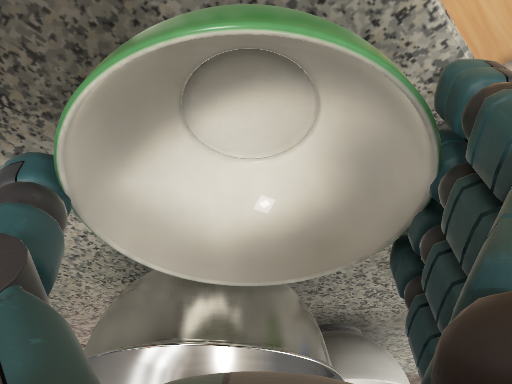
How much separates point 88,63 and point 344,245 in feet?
0.511

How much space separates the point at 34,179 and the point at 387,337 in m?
0.437

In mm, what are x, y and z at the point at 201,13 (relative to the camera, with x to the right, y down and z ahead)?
(-16, -52, 114)

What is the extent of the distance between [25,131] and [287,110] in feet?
0.482

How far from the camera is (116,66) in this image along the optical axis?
11.4cm

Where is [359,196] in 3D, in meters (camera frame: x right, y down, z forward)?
(0.053, 0.002, 0.202)

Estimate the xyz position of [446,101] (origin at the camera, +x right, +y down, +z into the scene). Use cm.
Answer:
(6.9, -3.3, 14.3)

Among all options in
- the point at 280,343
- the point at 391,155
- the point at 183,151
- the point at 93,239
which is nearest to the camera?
the point at 391,155

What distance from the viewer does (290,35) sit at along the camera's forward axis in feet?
0.349

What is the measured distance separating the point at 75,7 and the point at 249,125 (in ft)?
0.310

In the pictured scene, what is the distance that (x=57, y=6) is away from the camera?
16.9cm

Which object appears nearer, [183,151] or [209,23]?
[209,23]

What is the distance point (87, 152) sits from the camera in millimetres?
163

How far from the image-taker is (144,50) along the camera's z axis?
11.0 cm

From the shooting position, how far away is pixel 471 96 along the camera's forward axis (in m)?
0.130

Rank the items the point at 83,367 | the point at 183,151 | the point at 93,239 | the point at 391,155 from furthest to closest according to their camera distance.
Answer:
1. the point at 93,239
2. the point at 183,151
3. the point at 391,155
4. the point at 83,367

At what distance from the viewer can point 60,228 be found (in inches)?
5.52

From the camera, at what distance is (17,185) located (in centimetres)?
14.2

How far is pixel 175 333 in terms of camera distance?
22.5 cm

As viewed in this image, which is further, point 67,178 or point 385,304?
point 385,304

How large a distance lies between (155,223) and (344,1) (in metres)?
0.139

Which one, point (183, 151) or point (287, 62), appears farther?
point (183, 151)

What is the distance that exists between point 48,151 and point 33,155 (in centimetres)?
7.8
